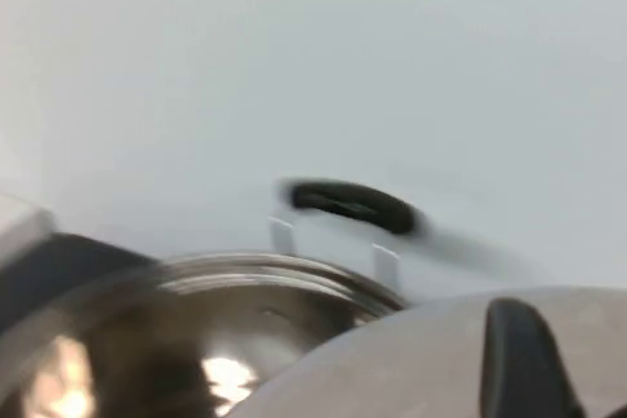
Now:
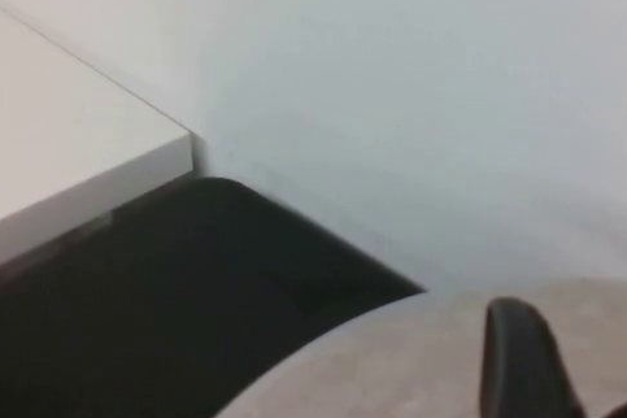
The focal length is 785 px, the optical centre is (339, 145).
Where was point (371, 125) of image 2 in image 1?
[159, 175]
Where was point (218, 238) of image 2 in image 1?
[57, 277]
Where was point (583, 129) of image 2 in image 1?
[277, 152]
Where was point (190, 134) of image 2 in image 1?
[35, 210]
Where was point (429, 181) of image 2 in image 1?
[203, 207]
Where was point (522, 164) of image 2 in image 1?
[252, 182]
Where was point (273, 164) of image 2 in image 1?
[100, 220]
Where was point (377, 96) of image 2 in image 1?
[157, 154]
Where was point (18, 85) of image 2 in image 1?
out of view
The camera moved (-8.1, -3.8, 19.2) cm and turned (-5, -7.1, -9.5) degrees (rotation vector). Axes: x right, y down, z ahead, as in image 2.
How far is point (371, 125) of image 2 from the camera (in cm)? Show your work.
In image 1: (159, 175)
Lens distortion: small
With the camera's turn undone = (159, 175) rotated by (5, 7.1, 9.5) degrees = (262, 85)
Shift in x = 262 - 371 = -109 px
Pixels from centre = 262 - 339 = -77 px
Depth = (focal length * move right - pixels from centre * move ahead) / shift = (785 * (-8.1) - (-77) * 19.2) / (-109) = (-6358.5 - (-1478.4)) / (-109) = -4880.1 / (-109) = 44.8 cm
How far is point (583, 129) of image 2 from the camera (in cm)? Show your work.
In image 1: (277, 152)
Lens distortion: small
With the camera's turn undone = (277, 152) rotated by (5, 7.1, 9.5) degrees = (379, 81)
Shift in x = 379 - 583 = -204 px
Pixels from centre = 379 - 339 = 40 px
Depth = (focal length * move right - pixels from centre * move ahead) / shift = (785 * (-8.1) - 40 * 19.2) / (-204) = (-6358.5 - 768) / (-204) = -7126.5 / (-204) = 34.9 cm
